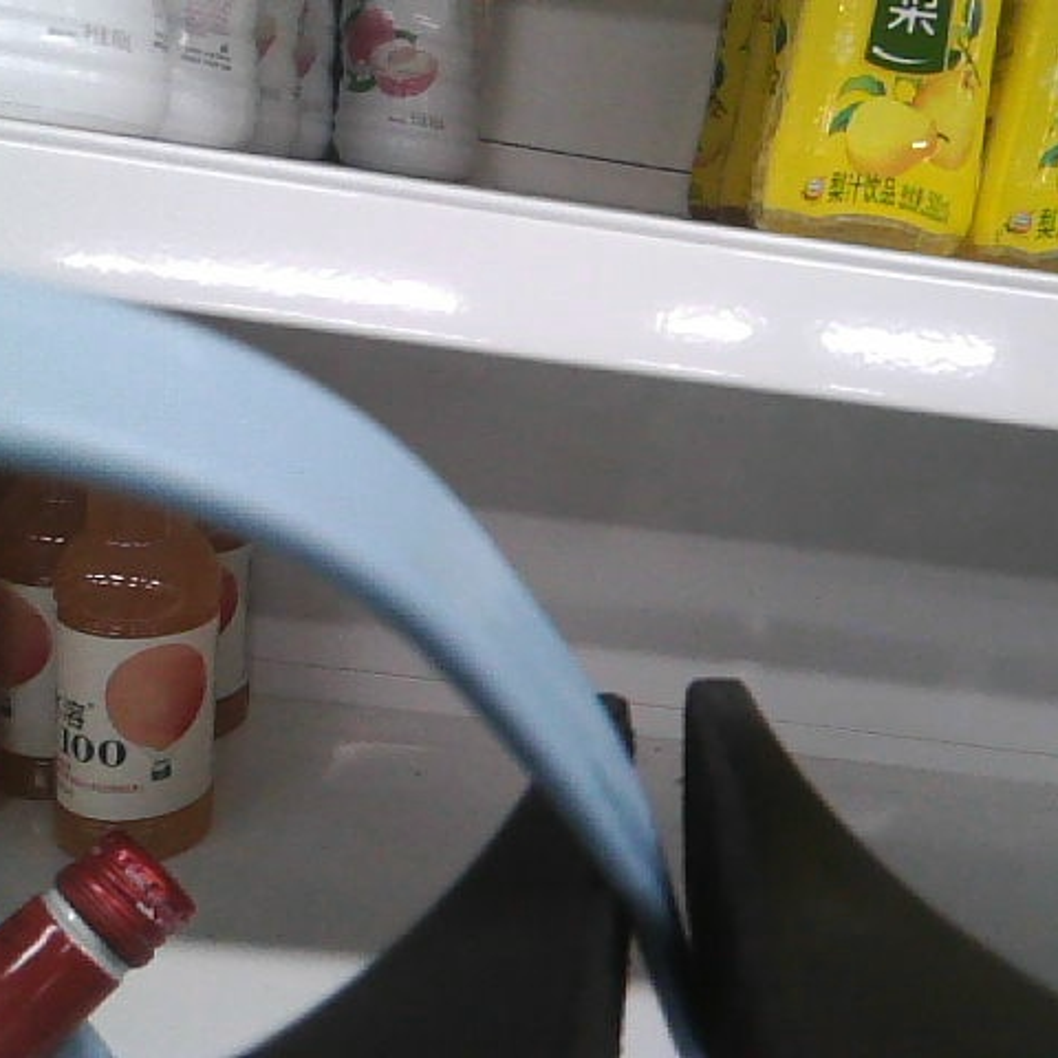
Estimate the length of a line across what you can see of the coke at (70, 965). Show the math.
Physical size: about 3.0 cm
Opposite edges: (24, 907), (101, 1003)
Apparent size = sqrt((101 - 24)^2 + (1003 - 907)^2) = 123 px
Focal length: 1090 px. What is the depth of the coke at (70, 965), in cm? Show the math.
Depth = focal length * physical size / apparent size = 1090 * 3.0 / 123 = 26.6 cm
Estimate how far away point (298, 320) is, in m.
0.227
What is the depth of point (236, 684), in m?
0.573
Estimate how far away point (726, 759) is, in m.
0.097
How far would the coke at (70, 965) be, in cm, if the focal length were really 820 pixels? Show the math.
Depth = focal length * physical size / apparent size = 820 * 3.0 / 123 = 20.0 cm
